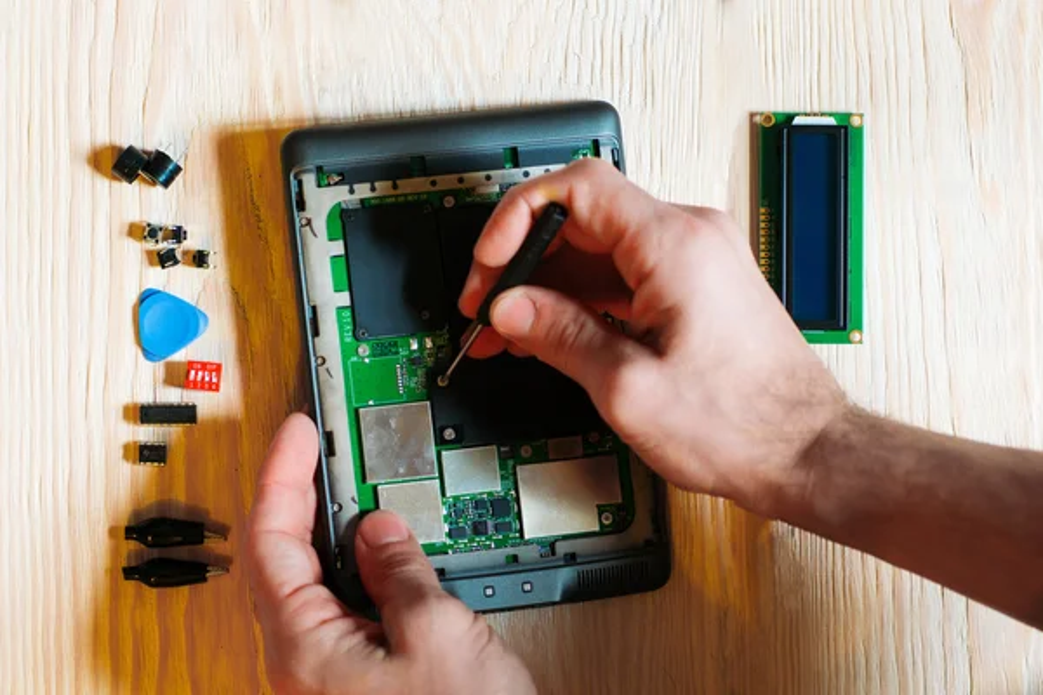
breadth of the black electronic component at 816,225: 0.9 in
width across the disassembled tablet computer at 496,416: 4.1 in
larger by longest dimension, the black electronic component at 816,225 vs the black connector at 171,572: the black electronic component
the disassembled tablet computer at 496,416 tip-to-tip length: 6.7 in
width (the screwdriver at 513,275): 0.3 in
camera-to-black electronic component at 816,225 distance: 18.6 in
